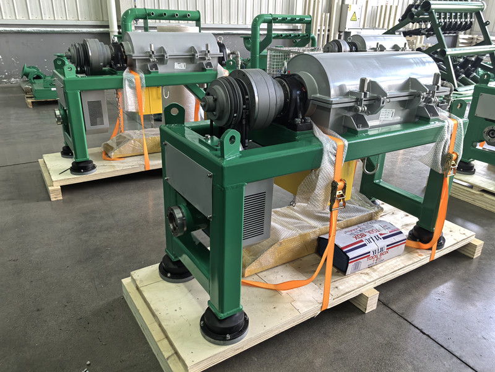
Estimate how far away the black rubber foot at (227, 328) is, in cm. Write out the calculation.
Opposite edges: (199, 324), (248, 324)
Physical span ~ 23.3 cm
Span in the image = 248 - 199 = 49 px
Focal length ~ 390 px
Distance from the camera = focal length * physical span / span in the image = 390 * 23.3 / 49 = 185.4 cm
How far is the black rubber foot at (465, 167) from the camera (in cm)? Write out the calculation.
Opposite edges: (456, 169), (475, 169)
Physical span ~ 19.2 cm
Span in the image = 475 - 456 = 19 px
Distance from the camera = focal length * physical span / span in the image = 390 * 19.2 / 19 = 394.1 cm
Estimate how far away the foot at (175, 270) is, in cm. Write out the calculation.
Opposite edges: (159, 263), (192, 278)
Physical span ~ 21.2 cm
Span in the image = sqrt((192 - 159)**2 + (278 - 263)**2) = 36 px
Distance from the camera = focal length * physical span / span in the image = 390 * 21.2 / 36 = 229.7 cm
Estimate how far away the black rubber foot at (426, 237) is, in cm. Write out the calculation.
Opposite edges: (409, 231), (444, 243)
Physical span ~ 25.6 cm
Span in the image = sqrt((444 - 409)**2 + (243 - 231)**2) = 37 px
Distance from the camera = focal length * physical span / span in the image = 390 * 25.6 / 37 = 269.8 cm
